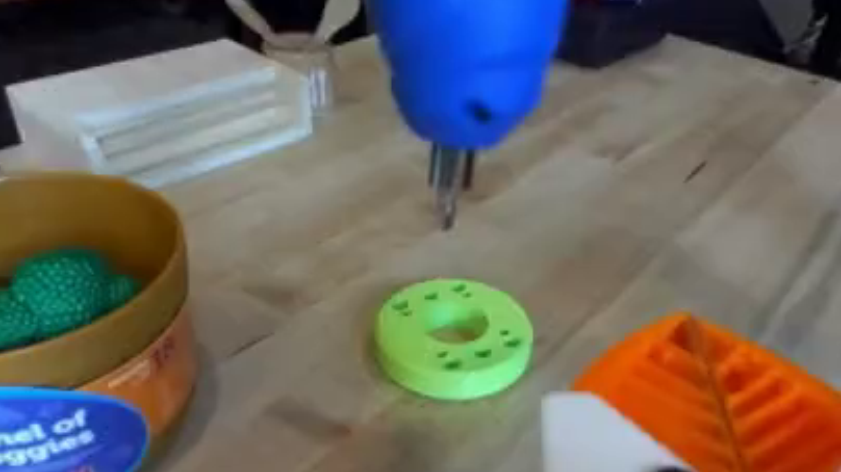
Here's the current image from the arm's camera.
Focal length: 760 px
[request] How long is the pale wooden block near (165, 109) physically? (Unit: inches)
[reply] 8.7 inches
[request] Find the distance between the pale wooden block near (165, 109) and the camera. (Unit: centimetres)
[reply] 54.5 centimetres
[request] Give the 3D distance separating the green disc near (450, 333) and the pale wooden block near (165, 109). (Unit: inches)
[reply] 11.3 inches
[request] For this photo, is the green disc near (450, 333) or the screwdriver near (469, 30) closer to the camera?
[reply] the screwdriver
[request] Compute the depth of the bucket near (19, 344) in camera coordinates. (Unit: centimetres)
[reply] 27.5 centimetres
